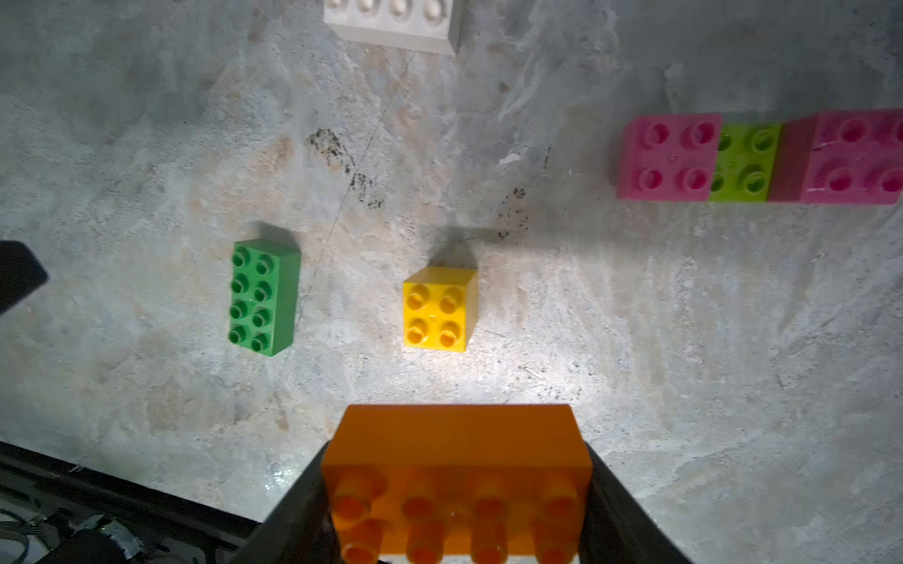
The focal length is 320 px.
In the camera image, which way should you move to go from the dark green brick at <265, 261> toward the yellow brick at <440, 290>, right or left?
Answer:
Right.
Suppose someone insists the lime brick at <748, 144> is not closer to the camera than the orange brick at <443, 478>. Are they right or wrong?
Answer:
Right.
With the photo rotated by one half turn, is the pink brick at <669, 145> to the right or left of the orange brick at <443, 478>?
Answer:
Left.
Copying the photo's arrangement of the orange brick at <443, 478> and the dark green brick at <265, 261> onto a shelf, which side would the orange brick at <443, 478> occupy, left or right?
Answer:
Right.
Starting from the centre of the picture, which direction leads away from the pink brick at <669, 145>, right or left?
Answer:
Left.
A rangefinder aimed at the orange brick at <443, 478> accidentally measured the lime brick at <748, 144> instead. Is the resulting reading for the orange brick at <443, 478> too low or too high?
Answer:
Too high.
